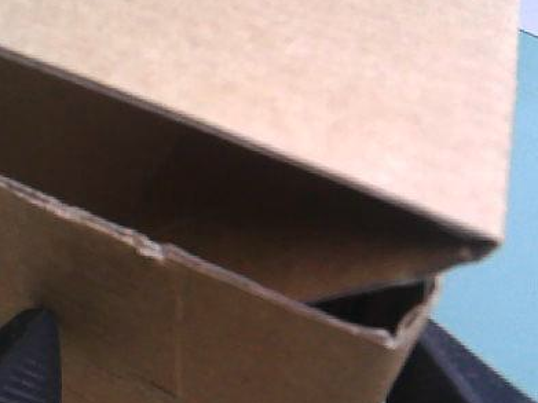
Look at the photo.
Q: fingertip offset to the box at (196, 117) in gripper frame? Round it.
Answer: left: 0 cm, up: 5 cm and back: 2 cm
